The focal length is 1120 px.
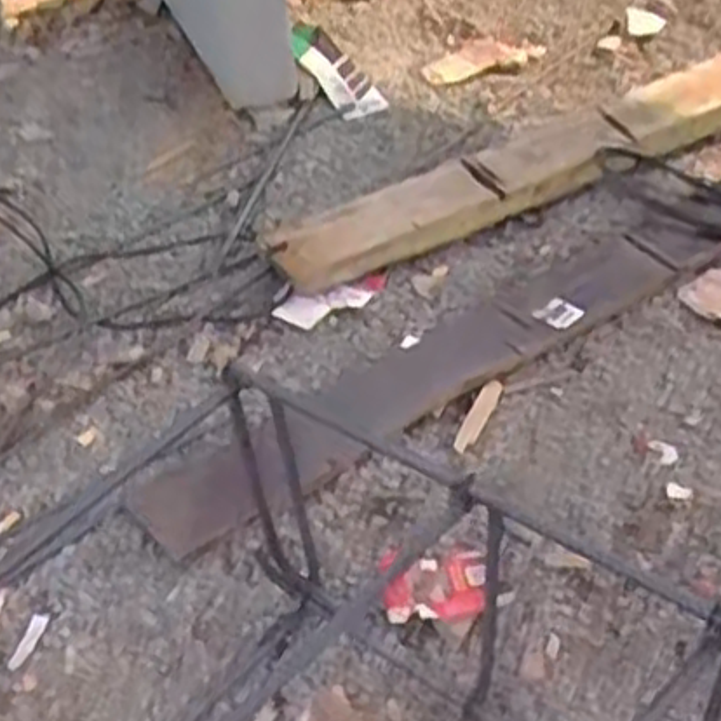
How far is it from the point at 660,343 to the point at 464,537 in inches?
14.80

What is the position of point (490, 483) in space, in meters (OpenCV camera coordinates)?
(0.126, 0.119, 1.081)

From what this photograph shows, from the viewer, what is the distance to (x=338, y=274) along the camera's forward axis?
128.5cm

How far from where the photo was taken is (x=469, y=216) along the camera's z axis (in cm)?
133.2

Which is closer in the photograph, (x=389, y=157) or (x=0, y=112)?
(x=389, y=157)

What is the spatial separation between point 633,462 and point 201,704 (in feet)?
1.574

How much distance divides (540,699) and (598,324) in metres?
0.482

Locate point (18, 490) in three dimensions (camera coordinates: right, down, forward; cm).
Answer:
(-33.6, 12.8, 109.2)

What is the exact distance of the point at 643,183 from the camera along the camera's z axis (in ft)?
4.519

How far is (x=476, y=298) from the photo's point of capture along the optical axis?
1271mm

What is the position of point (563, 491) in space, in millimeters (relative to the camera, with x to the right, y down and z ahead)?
(194, 126, 1068)

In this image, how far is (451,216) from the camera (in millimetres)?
1310

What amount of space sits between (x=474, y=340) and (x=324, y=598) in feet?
1.304

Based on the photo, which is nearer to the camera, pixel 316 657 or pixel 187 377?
pixel 316 657

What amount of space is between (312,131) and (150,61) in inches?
12.66

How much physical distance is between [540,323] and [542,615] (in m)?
0.386

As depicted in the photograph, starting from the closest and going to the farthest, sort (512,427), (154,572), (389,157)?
(154,572) < (512,427) < (389,157)

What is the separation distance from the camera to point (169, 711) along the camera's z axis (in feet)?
2.921

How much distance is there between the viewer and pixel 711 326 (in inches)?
49.01

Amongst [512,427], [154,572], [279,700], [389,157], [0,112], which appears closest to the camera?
[279,700]

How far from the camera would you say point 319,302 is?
1262 millimetres

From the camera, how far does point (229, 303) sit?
126.9 centimetres

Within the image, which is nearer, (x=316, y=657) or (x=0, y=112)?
(x=316, y=657)
